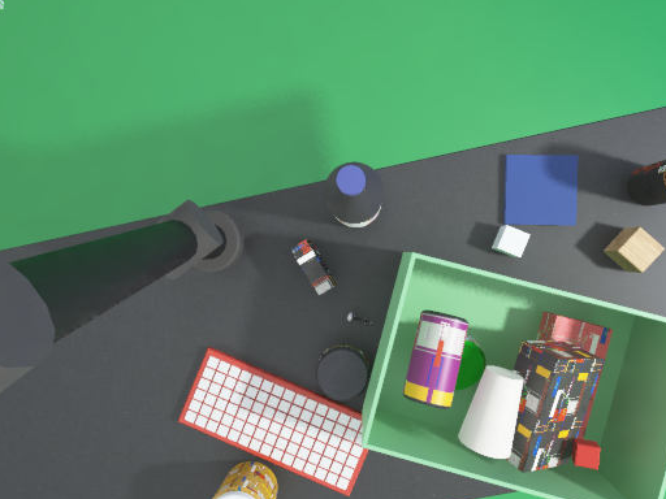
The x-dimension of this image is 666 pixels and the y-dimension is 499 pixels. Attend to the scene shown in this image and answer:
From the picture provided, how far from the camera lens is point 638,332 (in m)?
0.79

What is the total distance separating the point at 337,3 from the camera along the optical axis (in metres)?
1.76

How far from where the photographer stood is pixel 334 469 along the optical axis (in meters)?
0.83

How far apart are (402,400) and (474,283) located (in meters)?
0.22

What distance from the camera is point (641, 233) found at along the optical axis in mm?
768

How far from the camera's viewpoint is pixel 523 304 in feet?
2.70

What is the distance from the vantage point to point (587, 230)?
820 millimetres

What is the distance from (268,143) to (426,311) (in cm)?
120.5

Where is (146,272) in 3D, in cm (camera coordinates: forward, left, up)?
(46.9, 16.7, -2.0)

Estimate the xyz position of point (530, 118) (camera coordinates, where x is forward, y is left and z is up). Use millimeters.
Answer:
(1720, -649, 430)

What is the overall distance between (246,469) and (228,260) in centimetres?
32.8

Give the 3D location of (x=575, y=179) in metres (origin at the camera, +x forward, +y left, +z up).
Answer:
(0.812, -0.378, 0.108)

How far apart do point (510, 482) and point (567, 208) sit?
0.42 metres

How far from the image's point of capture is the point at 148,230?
538mm

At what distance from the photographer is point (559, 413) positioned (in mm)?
688

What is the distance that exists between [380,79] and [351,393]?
1.24 m

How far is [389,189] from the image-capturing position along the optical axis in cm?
84.0
